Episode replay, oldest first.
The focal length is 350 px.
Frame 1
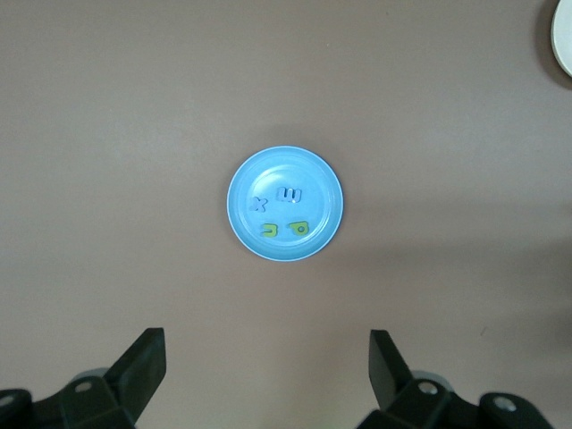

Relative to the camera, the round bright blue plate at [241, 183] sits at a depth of 23.6 in.
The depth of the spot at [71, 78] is 23.1 in.
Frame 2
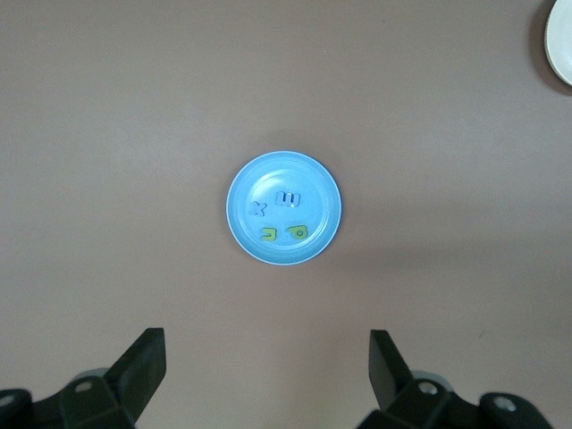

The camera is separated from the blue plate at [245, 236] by 24.5 in.
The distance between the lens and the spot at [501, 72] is 23.6 in.
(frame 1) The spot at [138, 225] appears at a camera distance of 24.5 in.
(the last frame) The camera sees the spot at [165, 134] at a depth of 24.0 in.
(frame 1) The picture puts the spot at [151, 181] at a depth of 24.1 in.
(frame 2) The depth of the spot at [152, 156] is 24.2 in.
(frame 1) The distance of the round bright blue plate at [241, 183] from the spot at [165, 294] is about 9.9 in.
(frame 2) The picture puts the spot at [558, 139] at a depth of 24.2 in.
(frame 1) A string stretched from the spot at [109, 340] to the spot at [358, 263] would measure 19.4 in.
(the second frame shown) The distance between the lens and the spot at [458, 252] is 25.2 in.
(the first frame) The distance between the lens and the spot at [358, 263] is 25.0 in.
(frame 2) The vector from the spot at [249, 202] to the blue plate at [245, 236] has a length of 2.4 in.
